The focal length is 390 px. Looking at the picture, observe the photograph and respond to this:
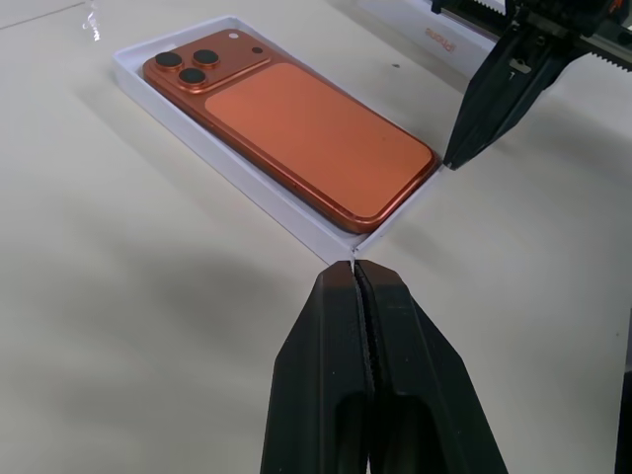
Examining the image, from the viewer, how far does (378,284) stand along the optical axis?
77 mm

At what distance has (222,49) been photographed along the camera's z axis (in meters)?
0.227

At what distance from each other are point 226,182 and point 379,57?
167mm

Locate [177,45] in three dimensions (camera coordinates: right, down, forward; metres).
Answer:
(-0.085, -0.119, 0.238)

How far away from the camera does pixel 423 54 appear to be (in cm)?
30.3

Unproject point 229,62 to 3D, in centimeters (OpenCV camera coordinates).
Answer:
(-4.9, -10.0, 22.1)

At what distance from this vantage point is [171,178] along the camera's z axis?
0.200m

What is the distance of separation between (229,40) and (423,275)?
0.178 meters

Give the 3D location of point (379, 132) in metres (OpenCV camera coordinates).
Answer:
(0.034, -0.056, 0.207)

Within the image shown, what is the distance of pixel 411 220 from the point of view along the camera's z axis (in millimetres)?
213

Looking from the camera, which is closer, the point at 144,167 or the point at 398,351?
the point at 398,351

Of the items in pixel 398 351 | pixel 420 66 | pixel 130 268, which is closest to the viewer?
pixel 398 351

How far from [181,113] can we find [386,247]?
4.90 inches

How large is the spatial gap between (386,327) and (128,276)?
132 millimetres

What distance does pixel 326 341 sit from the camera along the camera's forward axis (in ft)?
0.212

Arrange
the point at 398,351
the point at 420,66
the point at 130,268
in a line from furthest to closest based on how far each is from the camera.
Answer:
the point at 420,66
the point at 130,268
the point at 398,351

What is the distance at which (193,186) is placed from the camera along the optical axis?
19.9cm

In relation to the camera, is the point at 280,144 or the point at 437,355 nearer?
the point at 437,355

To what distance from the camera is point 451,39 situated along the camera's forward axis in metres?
0.292

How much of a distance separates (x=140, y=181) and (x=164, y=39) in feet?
0.320

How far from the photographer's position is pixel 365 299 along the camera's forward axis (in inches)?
2.94

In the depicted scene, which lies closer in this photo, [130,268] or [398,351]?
[398,351]

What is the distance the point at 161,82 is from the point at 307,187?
0.101 meters
